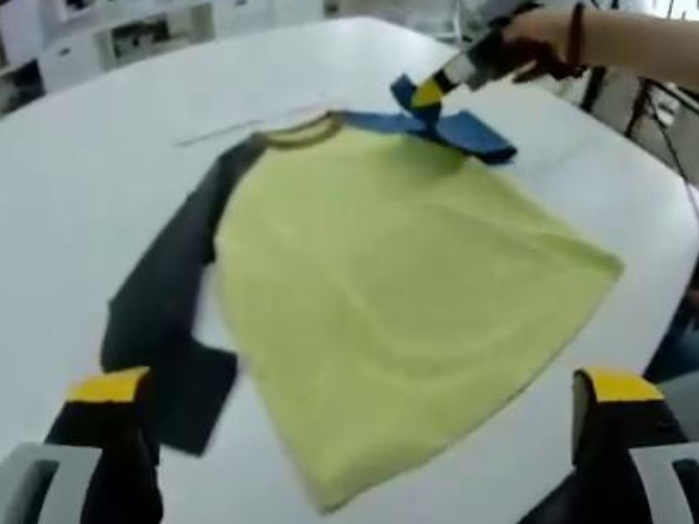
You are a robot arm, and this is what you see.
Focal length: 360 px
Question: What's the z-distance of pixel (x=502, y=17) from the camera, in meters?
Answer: 0.258 m

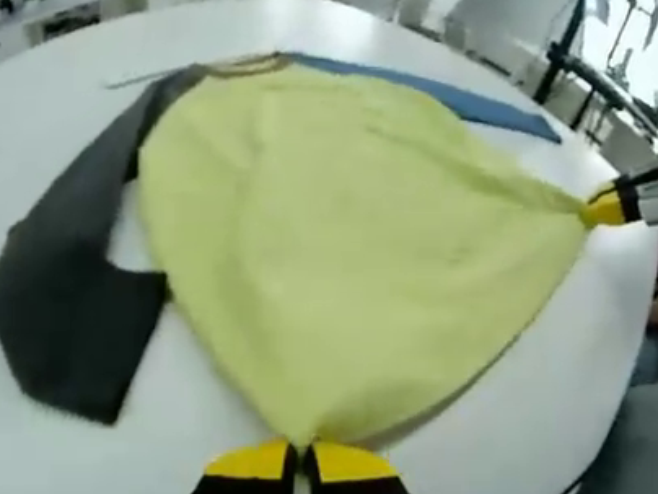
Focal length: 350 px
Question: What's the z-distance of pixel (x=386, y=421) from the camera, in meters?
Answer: 0.133 m

